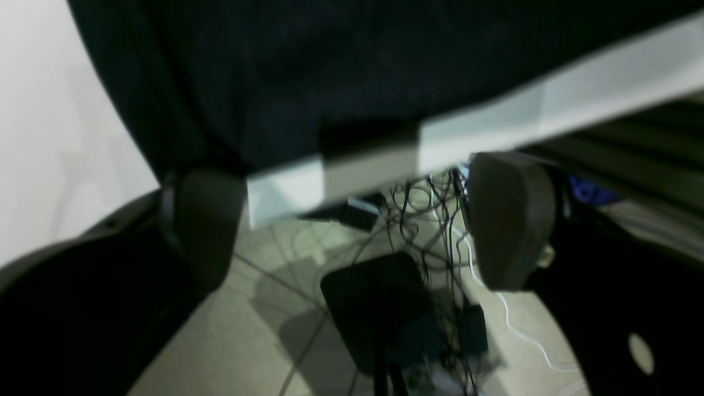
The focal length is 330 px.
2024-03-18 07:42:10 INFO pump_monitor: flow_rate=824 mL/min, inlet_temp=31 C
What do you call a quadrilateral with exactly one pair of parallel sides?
It is called a trapezoid, or a trapezium in British English.
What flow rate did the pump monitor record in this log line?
The recorded flow rate was 824 mL/min.
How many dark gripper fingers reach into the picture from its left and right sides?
There are two, one on each side.
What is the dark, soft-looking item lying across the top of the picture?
A piece of dark fabric
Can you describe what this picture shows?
A gripper's two black fingers are near the edge of a white surface with dark fabric on it, above a tiled floor with tangled cables and black objects.
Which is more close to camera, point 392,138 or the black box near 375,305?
point 392,138
